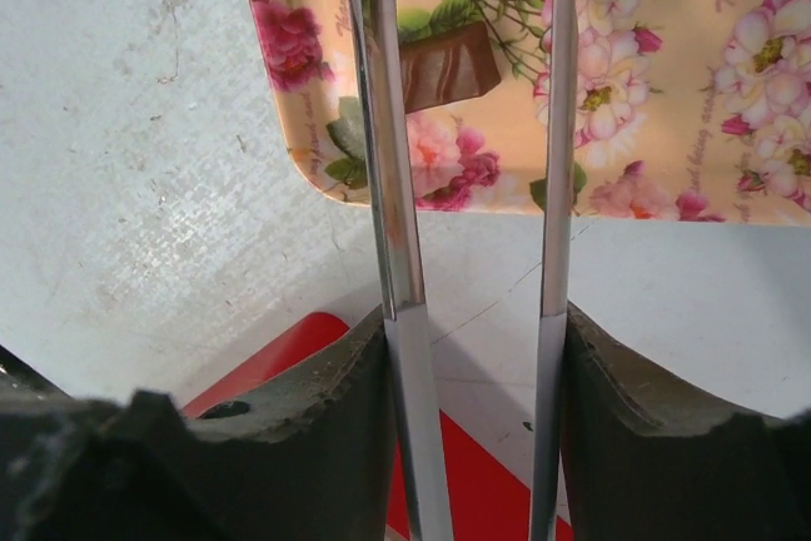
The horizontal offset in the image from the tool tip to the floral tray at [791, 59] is 3.7 inches right.
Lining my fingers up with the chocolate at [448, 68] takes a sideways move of 0.3 inches left.
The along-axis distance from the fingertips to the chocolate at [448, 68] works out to 2.6 inches.
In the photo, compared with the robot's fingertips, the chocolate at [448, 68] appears higher.
